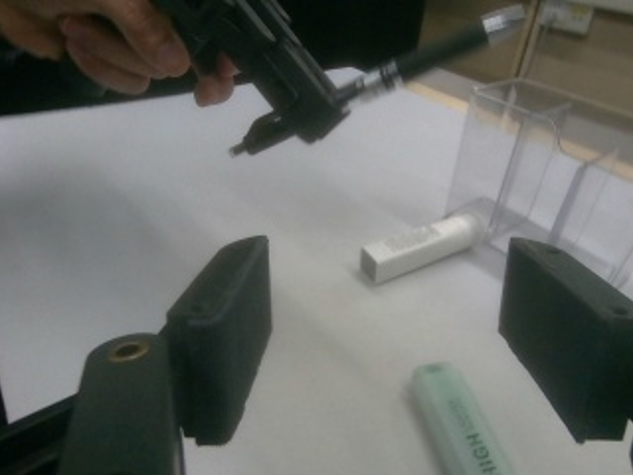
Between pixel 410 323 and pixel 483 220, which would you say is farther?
pixel 483 220

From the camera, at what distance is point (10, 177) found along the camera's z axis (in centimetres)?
35.7

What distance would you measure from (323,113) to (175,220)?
165 millimetres

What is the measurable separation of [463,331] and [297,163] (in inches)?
8.79

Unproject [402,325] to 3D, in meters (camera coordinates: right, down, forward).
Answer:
(0.049, 0.050, 0.243)

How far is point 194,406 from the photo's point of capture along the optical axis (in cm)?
7.1

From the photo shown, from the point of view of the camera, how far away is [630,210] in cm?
21.9

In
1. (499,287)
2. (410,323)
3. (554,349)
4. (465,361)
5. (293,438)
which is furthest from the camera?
(499,287)

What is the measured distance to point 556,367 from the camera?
0.076 meters

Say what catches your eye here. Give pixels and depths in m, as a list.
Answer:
- green highlighter (459, 416): 0.181 m

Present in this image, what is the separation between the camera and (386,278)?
0.269 meters

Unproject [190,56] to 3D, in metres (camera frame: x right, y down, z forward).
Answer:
(-0.060, -0.087, 0.210)

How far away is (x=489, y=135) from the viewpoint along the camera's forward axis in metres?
0.273

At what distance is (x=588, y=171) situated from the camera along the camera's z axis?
0.753 ft

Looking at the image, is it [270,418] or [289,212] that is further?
[289,212]

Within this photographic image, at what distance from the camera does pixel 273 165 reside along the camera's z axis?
0.391 meters

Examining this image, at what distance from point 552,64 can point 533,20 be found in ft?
0.526

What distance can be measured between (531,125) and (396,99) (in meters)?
0.321
